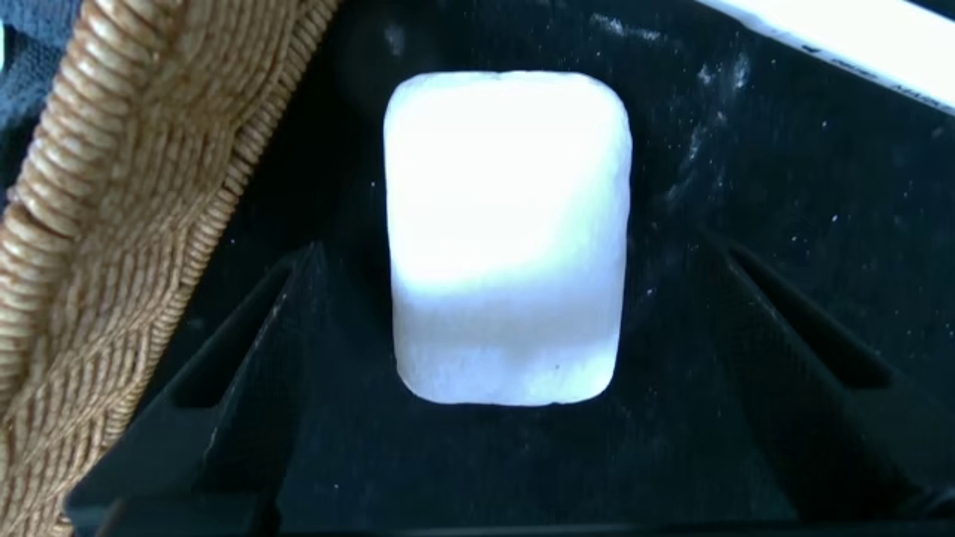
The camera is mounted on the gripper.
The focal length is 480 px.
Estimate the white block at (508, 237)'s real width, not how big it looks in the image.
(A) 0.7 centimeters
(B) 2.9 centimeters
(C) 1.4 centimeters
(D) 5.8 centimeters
(D) 5.8 centimeters
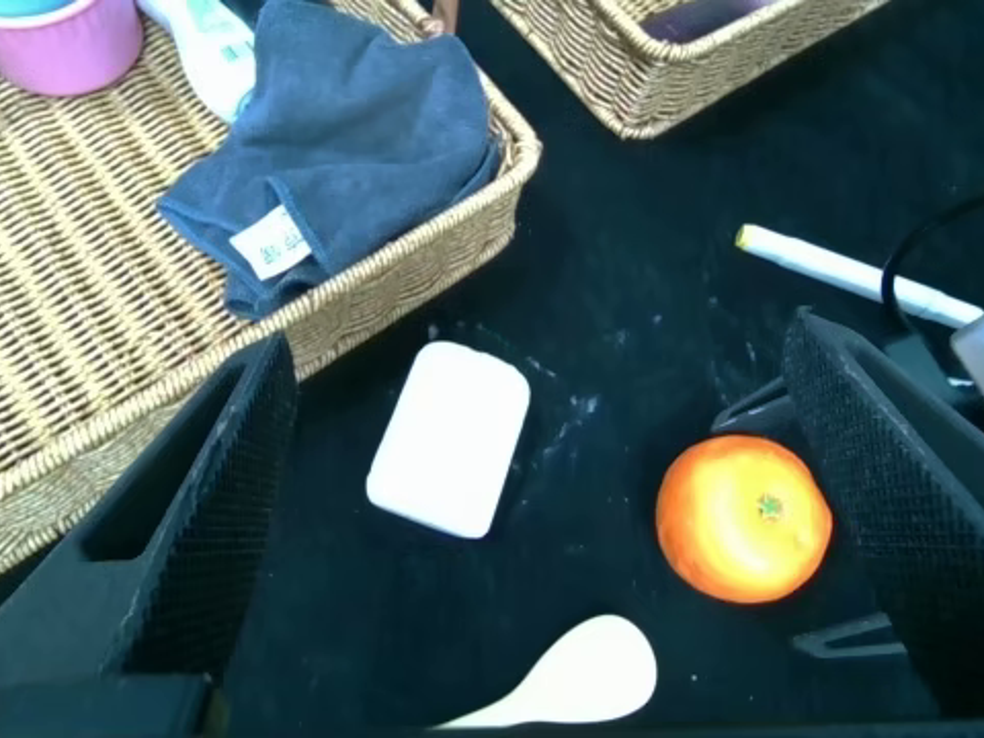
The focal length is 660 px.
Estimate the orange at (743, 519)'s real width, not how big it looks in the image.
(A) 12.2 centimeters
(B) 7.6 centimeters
(B) 7.6 centimeters
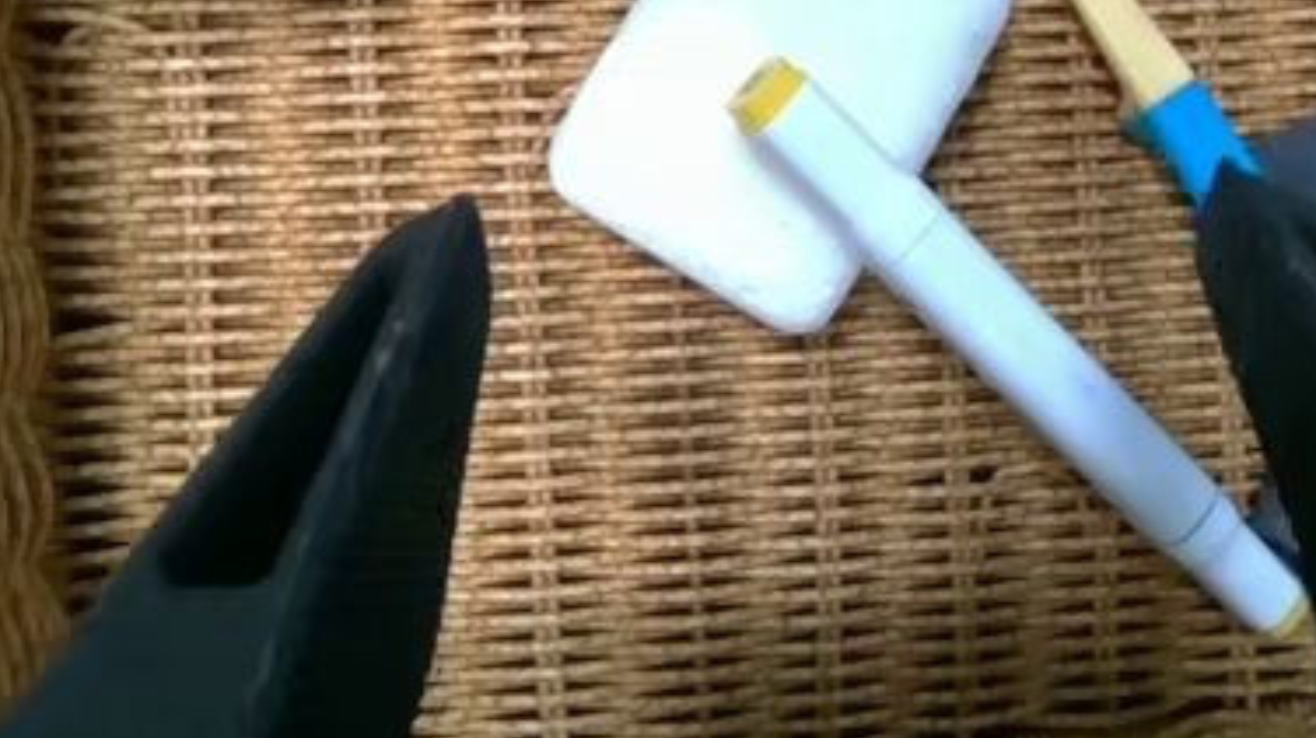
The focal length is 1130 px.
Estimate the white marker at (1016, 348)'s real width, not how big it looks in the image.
1.6 centimeters.
